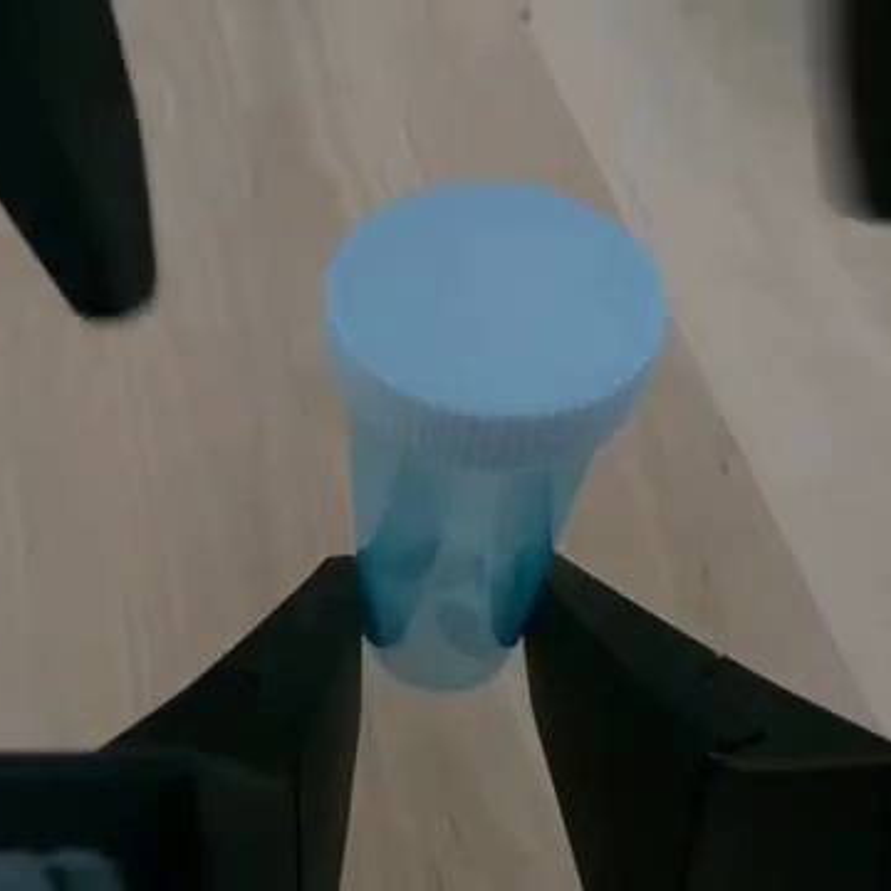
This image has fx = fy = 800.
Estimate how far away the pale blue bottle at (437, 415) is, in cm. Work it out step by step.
Physical span ≈ 2.2 cm
Opposite edges: (332, 363), (578, 484)
Span in pixels = √((578 − 332)² + (484 − 363)²) = 274 px
Depth = focal length × physical span / span in pixels = 800 × 2.2 / 274 = 6.4 cm
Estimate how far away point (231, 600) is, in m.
0.174
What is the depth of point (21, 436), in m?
0.198
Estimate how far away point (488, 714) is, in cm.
15.8
